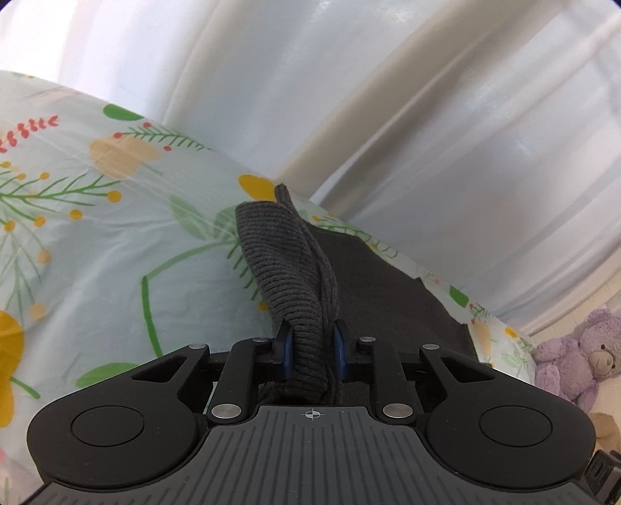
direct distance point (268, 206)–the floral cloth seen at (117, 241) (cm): 12.9
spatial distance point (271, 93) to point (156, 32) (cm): 16.9
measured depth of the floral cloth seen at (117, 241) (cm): 19.3
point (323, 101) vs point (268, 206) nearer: point (268, 206)
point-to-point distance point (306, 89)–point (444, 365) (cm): 31.5
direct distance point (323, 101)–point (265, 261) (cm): 23.7
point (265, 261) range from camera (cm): 15.8
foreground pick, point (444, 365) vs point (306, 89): point (444, 365)
